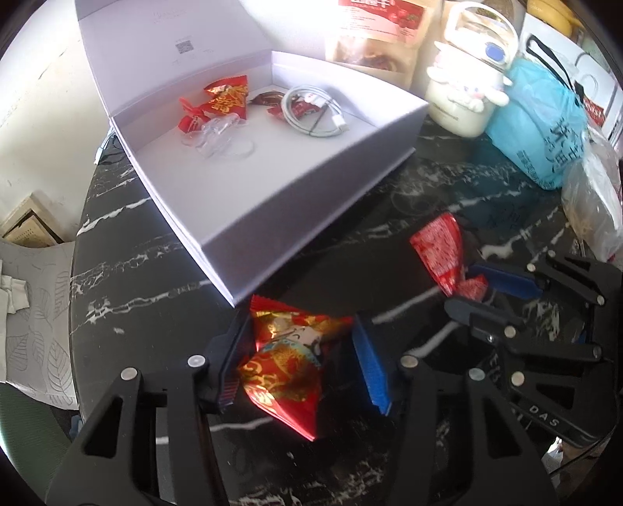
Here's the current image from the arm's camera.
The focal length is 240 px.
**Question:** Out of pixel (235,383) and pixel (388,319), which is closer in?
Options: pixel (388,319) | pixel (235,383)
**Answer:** pixel (235,383)

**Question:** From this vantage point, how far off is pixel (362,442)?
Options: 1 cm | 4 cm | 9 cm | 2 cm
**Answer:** 9 cm

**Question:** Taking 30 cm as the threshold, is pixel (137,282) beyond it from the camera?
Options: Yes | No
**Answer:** No

